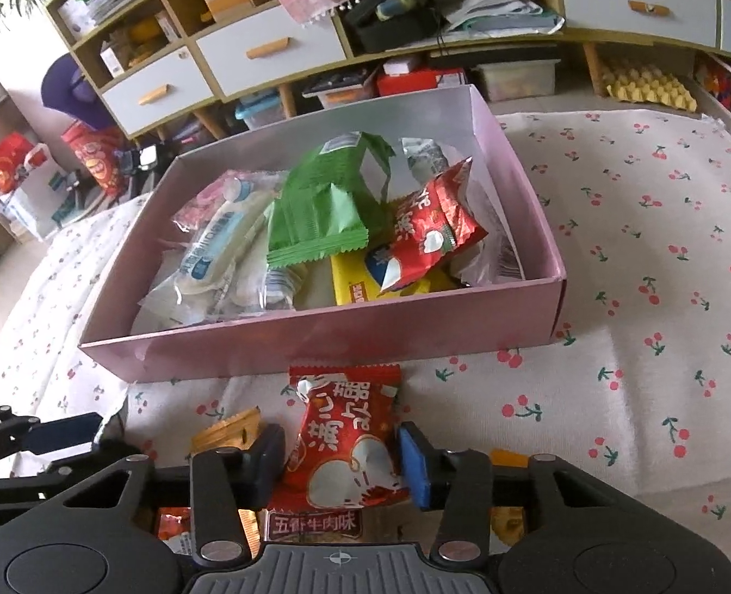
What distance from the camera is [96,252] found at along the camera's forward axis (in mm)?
357

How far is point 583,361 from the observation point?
6.35 inches

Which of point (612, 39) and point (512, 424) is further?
point (612, 39)

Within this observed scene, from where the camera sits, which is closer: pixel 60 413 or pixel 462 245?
pixel 462 245

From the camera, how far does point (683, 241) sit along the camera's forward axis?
0.18 meters

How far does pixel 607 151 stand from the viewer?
247mm

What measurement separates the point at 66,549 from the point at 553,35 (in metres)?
1.07

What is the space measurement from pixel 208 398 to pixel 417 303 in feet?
0.40

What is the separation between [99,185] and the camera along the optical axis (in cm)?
136.7

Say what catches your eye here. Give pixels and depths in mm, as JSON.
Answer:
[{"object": "pink box", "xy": [318, 340], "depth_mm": 174}, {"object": "red candy packet", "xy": [346, 443], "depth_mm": 121}]

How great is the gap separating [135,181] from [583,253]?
4.414 feet

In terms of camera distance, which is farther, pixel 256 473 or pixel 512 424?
pixel 512 424

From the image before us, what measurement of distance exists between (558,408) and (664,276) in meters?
0.10

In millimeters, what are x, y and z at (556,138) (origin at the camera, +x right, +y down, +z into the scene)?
(145, -122, 268)

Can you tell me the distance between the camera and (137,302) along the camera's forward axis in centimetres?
23.8

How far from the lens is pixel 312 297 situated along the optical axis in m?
0.21

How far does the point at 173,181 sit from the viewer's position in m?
0.30

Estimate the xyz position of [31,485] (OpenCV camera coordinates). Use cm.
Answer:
(-14.3, 7.7, 11.6)
